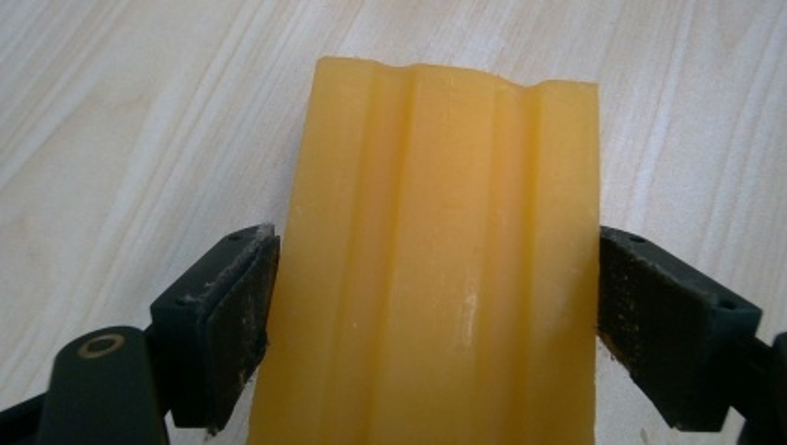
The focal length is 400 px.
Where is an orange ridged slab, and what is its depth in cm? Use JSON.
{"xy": [446, 258], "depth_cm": 7.7}
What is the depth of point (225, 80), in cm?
13.5
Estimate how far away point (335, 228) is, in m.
0.079
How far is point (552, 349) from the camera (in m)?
0.073
